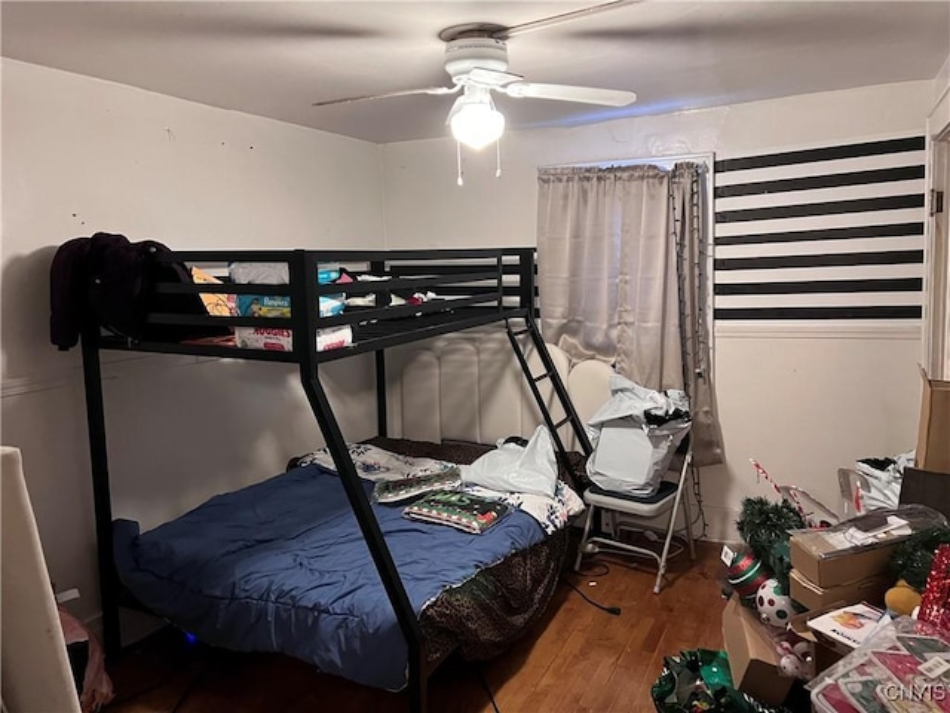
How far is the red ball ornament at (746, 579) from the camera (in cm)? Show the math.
Opposite edges: (758, 558), (734, 591)
Real size ≈ 12.4 cm
Size in pixels = √((758 - 734)² + (591 - 558)²) = 41 px
Focal length ≈ 700 px
Distance = focal length · real size / size in pixels = 700 · 12.4 / 41 = 211.7 cm
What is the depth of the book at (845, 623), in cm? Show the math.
Opposite edges: (806, 624), (880, 624)
Real size ≈ 17.9 cm
Size in pixels = 880 - 806 = 74 px
Distance = focal length · real size / size in pixels = 700 · 17.9 / 74 = 169.3 cm
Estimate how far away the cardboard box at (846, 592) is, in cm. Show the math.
Opposite edges: (789, 589), (882, 596)
Real size ≈ 24.8 cm
Size in pixels = √((882 - 789)² + (596 - 589)²) = 93 px
Distance = focal length · real size / size in pixels = 700 · 24.8 / 93 = 186.7 cm
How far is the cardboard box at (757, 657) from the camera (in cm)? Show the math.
Opposite edges: (731, 596), (777, 706)
Real size ≈ 31.7 cm
Size in pixels = √((777 - 731)² + (706 - 596)²) = 119 px
Distance = focal length · real size / size in pixels = 700 · 31.7 / 119 = 186.5 cm
